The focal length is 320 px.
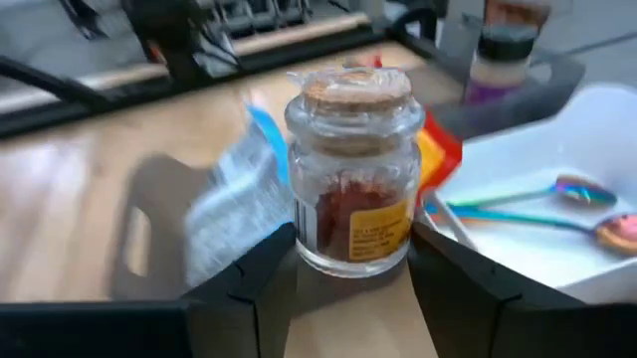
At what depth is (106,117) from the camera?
0.488 metres

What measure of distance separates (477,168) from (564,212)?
7.6 centimetres

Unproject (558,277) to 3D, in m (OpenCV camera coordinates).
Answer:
(0.168, 0.068, 0.224)

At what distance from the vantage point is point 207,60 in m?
0.531

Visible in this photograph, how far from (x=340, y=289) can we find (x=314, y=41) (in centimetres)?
48.0

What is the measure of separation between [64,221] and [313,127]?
37.6cm

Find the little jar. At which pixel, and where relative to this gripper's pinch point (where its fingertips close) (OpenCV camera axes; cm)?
(350, 169), offset (-0.3, -2.1, -3.4)

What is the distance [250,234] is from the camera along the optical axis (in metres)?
0.191

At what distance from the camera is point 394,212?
0.270 ft

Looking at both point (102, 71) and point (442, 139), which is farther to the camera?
point (102, 71)

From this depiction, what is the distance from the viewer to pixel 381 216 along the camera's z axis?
8.1 cm

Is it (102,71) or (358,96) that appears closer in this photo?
(358,96)

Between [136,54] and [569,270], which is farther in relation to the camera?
[136,54]

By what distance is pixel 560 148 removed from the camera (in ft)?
0.960

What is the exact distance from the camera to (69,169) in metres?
0.401

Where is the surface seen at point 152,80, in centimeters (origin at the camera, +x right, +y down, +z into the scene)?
(-27.6, -16.7, 52.7)

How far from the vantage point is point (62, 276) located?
0.922ft

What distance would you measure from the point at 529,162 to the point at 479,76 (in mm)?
92
